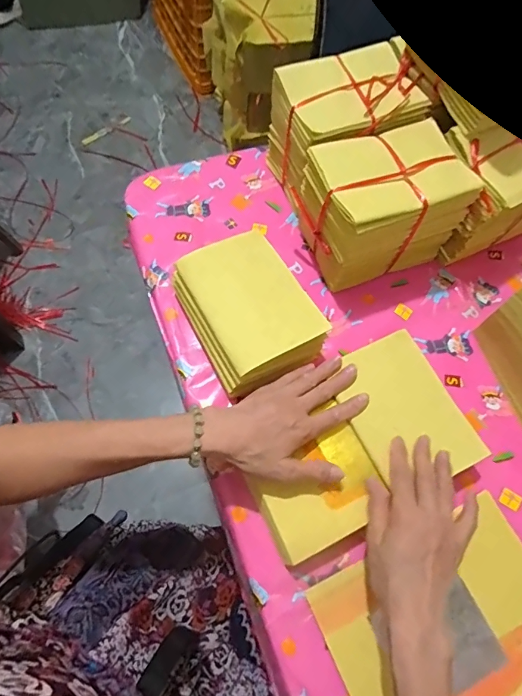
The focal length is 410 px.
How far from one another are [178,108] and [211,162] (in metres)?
1.262

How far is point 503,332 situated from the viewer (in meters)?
0.487

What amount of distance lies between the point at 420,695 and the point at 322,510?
151mm

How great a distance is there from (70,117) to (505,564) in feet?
6.133

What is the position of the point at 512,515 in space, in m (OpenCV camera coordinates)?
(0.278, 0.185, 0.456)

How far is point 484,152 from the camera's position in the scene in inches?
19.12

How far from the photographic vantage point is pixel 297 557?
38.7cm

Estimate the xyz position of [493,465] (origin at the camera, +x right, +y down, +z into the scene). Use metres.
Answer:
(0.269, 0.136, 0.478)

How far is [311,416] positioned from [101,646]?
300 mm

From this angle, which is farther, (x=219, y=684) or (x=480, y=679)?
(x=219, y=684)

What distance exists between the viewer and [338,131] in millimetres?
482

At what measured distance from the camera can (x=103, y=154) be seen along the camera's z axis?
1.533m

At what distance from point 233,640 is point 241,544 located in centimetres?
23.3

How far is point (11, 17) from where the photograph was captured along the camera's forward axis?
165.9 cm

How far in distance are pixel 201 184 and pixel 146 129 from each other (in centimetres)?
123.4

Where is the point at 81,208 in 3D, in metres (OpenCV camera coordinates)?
(-0.629, -0.491, 1.451)

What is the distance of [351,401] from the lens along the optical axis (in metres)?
0.439

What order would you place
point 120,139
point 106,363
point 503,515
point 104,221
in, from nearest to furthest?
1. point 503,515
2. point 106,363
3. point 104,221
4. point 120,139

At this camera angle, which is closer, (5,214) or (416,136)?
(416,136)

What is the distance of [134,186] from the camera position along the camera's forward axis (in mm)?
587

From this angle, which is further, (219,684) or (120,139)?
(120,139)

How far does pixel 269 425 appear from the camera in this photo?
1.297 ft

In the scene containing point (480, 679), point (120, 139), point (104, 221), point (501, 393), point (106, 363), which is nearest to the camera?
point (480, 679)
